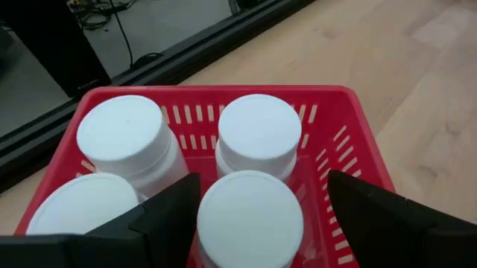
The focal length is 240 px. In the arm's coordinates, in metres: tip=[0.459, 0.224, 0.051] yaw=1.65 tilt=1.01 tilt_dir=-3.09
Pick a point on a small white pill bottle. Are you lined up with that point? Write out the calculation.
Small white pill bottle: at (127, 140)
Spot straight below the gripper: (262, 178)
Offset right in the image ~ -0.057 m
Offset up in the image ~ 0.007 m
Image right, in the arm's axes = (cos(yaw), sin(yaw)) = (cos(1.65), sin(1.65)) = (-0.079, 0.997)
Image up, in the arm's axes = (-sin(yaw), cos(yaw)) = (-0.997, -0.079)
Move = offset right * image right + offset up * image up = -0.057 * (-0.079, 0.997) + 0.007 * (-0.997, -0.079) = (-0.002, -0.057) m
New position = tip + move = (0.459, 0.224) + (-0.002, -0.057) = (0.457, 0.167) m
Distance to move = sqrt((-0.002)**2 + (-0.057)**2) = 0.057 m
Lined up (within 0.02 m)? 0.057 >= 0.02, so no
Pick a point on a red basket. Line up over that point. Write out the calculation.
Red basket: at (337, 147)
Spot straight below the gripper: (262, 178)
Offset right in the image ~ 0.050 m
Offset up in the image ~ 0.031 m
Image right, in the arm's axes = (cos(yaw), sin(yaw)) = (cos(1.65), sin(1.65)) = (-0.079, 0.997)
Image up, in the arm's axes = (-sin(yaw), cos(yaw)) = (-0.997, -0.079)
Move = offset right * image right + offset up * image up = 0.050 * (-0.079, 0.997) + 0.031 * (-0.997, -0.079) = (-0.035, 0.047) m
New position = tip + move = (0.459, 0.224) + (-0.035, 0.047) = (0.424, 0.271) m
Distance to move = sqrt((-0.035)**2 + 0.047**2) = 0.059 m
Lined up before moving (within 0.02 m)? 0.059 >= 0.02, so no
